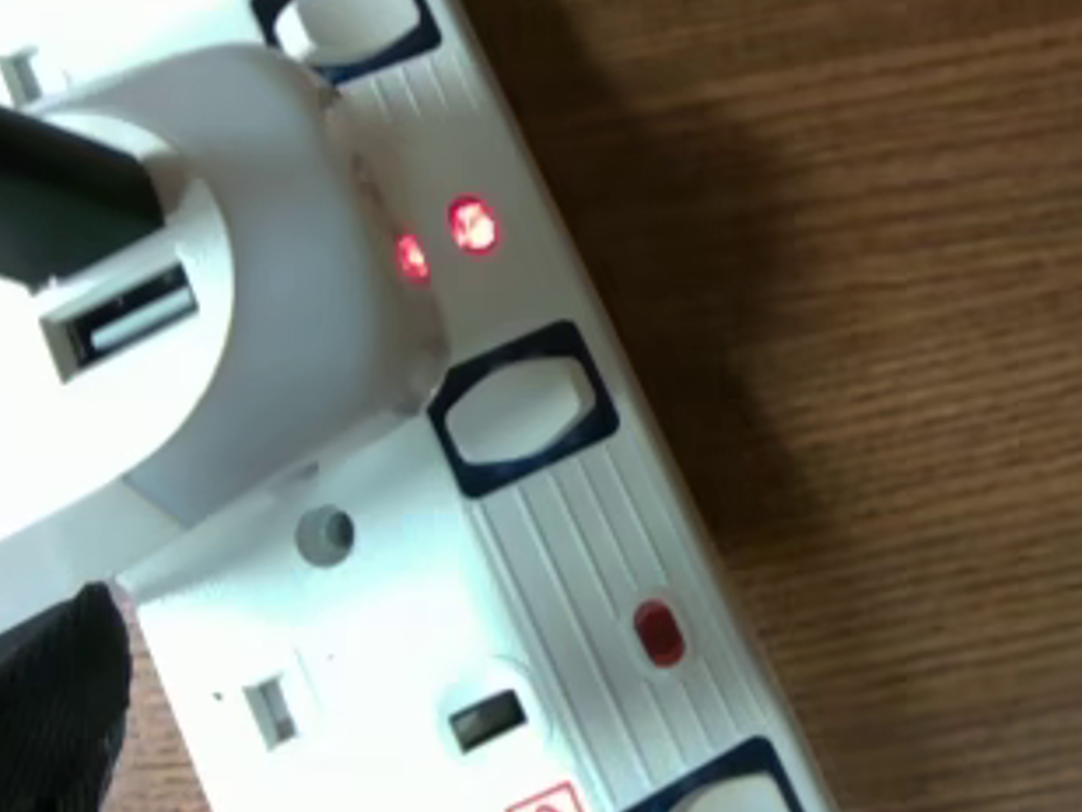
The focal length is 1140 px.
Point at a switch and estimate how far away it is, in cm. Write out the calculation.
Pixel: (530, 400)
Endpoints: (454, 444), (585, 378)
Size in the image = √((585 - 454)² + (444 - 378)²) = 147 px
Real size ≈ 1.7 cm
Depth = focal length · real size / size in the image = 1140 · 1.7 / 147 = 13.2 cm
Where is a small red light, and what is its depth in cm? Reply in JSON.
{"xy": [414, 264], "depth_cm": 11.9}
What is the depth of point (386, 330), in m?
0.110
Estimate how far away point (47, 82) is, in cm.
14.5
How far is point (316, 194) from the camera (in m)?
0.108
